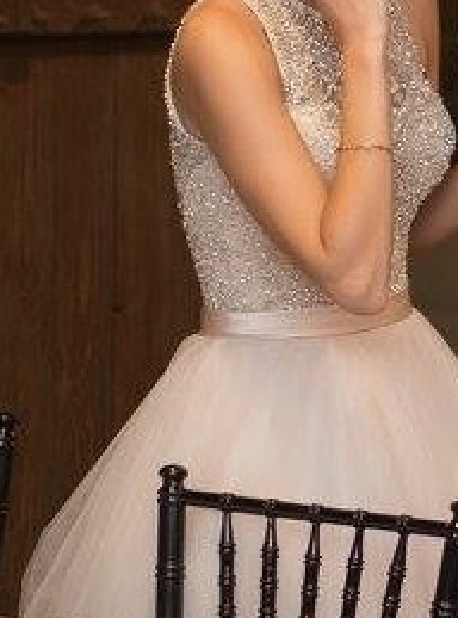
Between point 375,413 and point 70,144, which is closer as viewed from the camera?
point 375,413

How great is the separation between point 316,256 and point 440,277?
202 cm

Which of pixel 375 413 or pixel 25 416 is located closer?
pixel 375 413

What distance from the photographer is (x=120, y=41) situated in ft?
15.2

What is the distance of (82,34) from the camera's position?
455cm

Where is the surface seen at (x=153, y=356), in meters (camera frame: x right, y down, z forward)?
(-0.12, 0.07, 4.71)

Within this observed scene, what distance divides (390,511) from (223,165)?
0.47m

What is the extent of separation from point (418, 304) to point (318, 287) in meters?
1.76

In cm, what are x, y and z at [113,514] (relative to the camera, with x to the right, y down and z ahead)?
(-14, 25, 365)

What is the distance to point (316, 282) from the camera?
11.8 ft

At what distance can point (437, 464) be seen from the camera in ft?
12.0

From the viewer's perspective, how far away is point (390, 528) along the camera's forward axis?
305 centimetres

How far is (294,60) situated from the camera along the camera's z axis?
12.0ft

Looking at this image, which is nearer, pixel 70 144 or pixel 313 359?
pixel 313 359

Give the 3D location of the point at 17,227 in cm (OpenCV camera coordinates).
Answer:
(-32, -12, 450)

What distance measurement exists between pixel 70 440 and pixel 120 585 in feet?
3.30

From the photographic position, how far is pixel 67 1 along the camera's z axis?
451cm

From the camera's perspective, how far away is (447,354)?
12.4 ft

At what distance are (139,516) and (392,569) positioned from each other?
615 mm

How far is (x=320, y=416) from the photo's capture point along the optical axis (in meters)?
3.64

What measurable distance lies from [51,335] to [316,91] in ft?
3.34
